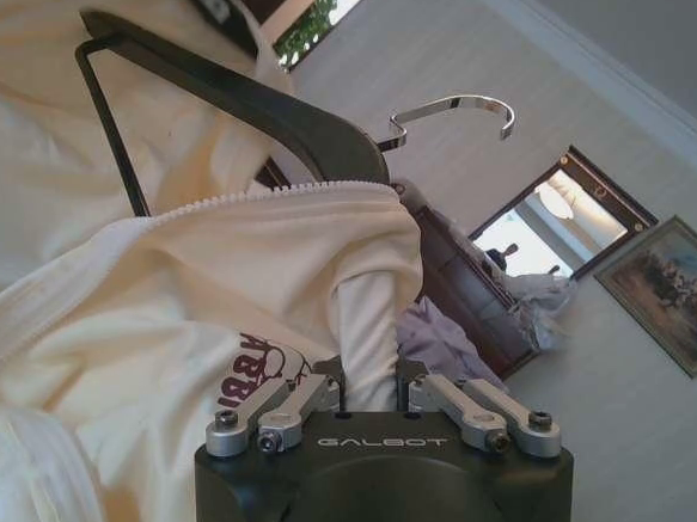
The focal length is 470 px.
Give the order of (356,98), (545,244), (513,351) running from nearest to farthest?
(513,351) → (545,244) → (356,98)

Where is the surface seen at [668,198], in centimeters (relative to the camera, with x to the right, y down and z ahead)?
(204.8, -39.8, 299.3)

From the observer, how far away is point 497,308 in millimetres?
2806

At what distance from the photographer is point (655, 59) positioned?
9.396 feet

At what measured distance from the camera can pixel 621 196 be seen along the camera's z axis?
306.2cm

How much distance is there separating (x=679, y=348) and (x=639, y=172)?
1.148 meters

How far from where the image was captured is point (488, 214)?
343.4 centimetres

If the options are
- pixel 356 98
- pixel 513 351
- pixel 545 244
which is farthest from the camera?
pixel 356 98

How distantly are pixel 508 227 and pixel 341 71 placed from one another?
2.075m

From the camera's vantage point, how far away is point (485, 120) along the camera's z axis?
3.533 m

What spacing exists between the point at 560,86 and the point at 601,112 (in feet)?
1.174

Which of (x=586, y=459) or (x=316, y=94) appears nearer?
(x=586, y=459)

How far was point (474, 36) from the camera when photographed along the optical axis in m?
3.738

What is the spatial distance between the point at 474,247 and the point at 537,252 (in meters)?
0.496

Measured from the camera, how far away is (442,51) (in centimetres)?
382.2

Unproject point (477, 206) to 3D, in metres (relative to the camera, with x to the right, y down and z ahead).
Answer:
(0.954, -0.407, 3.478)

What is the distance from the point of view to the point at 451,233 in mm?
3012

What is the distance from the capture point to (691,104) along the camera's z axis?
2.901 metres

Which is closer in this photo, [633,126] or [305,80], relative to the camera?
[633,126]

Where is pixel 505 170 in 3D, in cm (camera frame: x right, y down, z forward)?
(114.7, -66.6, 344.4)

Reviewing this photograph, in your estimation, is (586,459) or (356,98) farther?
(356,98)

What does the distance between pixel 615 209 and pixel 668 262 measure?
1.488 ft

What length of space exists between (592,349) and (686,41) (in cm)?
184.1
